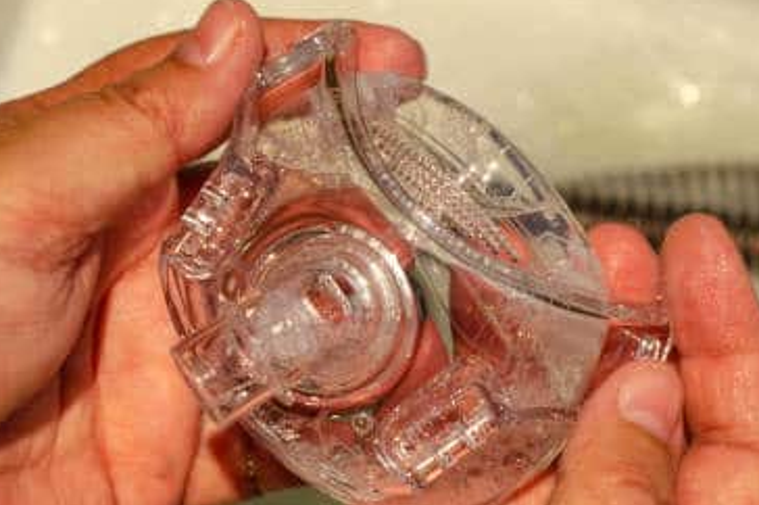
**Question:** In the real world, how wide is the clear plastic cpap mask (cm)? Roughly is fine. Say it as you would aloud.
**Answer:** Eight centimetres.

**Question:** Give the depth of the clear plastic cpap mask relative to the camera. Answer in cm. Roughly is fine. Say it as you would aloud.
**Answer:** Thirty-seven centimetres.

